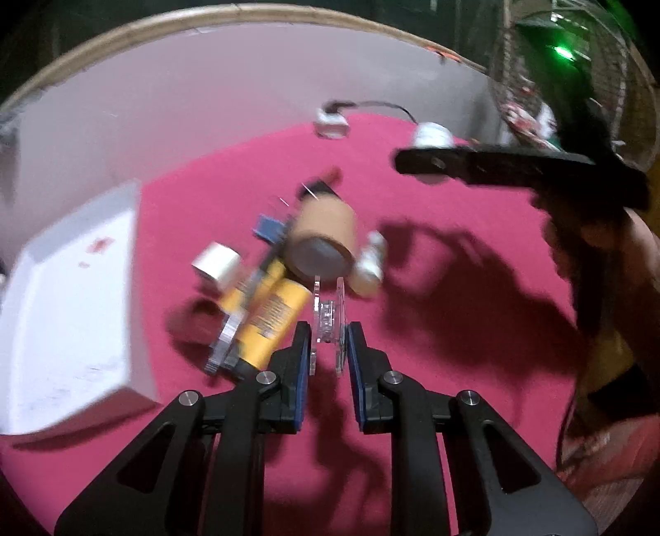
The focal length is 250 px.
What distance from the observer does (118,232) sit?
0.845 ft

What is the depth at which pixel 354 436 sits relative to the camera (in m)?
0.122

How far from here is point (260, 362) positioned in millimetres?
145

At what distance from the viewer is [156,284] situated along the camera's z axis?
0.201 m

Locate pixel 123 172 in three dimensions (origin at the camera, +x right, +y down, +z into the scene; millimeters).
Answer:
(-340, -164, 302)

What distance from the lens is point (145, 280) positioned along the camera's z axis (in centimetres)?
20.3

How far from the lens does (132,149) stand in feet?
0.962

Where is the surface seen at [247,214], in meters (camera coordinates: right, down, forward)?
(-0.088, -0.062, 0.268)

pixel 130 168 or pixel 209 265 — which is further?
pixel 130 168

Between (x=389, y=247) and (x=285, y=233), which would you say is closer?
(x=285, y=233)

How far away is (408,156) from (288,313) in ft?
0.435

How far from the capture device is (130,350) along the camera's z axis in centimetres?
11.3

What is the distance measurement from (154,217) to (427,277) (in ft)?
1.091

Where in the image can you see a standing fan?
(620,89)

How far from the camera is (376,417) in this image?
65mm

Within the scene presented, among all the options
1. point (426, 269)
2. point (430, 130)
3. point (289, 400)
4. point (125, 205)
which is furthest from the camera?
point (125, 205)

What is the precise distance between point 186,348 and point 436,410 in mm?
166

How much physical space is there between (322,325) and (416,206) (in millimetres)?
220
